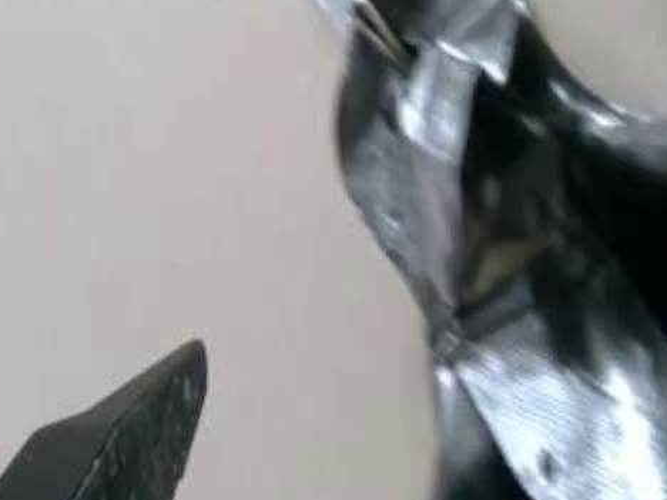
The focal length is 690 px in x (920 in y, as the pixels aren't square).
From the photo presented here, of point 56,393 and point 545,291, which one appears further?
point 56,393

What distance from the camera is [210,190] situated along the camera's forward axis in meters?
0.25

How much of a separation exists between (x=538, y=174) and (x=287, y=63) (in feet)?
0.36

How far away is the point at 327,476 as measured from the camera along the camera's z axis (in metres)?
0.22

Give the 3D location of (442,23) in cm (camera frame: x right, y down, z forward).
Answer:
(2.4, -3.7, 15.0)

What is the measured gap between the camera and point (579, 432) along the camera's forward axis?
4.90 inches

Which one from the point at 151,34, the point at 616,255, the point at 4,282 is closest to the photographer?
the point at 616,255

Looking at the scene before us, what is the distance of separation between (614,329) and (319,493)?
0.417 feet

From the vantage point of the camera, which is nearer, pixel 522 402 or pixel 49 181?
pixel 522 402

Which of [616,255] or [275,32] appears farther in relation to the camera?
[275,32]

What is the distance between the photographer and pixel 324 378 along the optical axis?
220 millimetres

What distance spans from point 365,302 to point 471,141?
0.255 ft

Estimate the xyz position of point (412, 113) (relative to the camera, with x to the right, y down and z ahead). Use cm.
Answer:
(1.7, -2.1, 14.5)

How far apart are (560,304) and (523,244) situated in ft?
0.04

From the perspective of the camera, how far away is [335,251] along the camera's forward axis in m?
0.21

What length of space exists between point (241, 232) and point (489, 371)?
126mm

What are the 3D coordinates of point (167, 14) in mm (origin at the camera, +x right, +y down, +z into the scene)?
(-59, -64, 266)

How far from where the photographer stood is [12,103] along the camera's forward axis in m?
0.37

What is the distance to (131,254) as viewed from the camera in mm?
295

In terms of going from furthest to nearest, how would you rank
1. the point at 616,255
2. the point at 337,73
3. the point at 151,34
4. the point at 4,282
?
1. the point at 4,282
2. the point at 151,34
3. the point at 337,73
4. the point at 616,255

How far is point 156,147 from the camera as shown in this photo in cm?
27.7

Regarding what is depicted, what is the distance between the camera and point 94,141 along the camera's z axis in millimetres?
311

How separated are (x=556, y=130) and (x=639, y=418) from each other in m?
0.04
